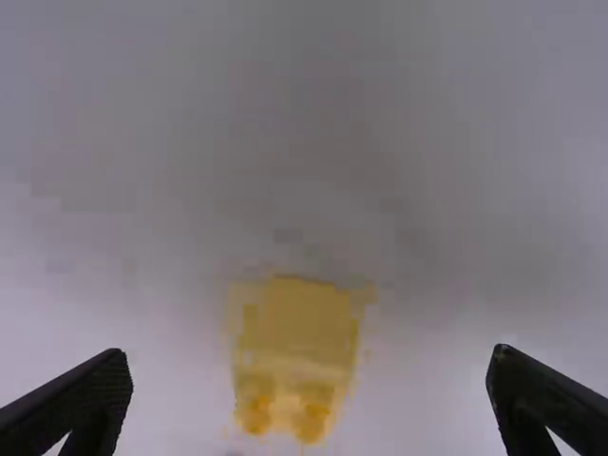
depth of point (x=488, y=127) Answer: It's about 3.1 inches away.
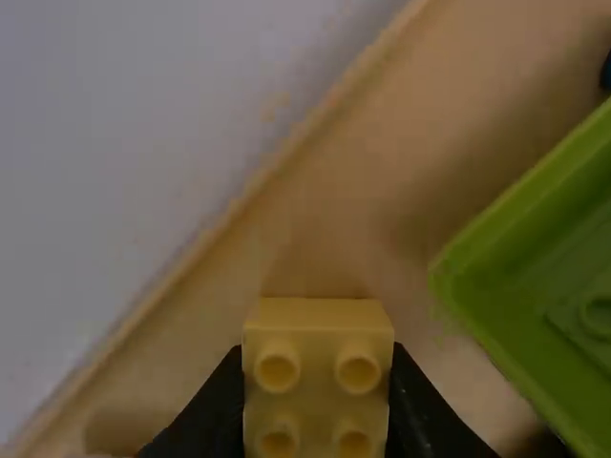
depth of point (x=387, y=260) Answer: It's about 3.8 inches away.
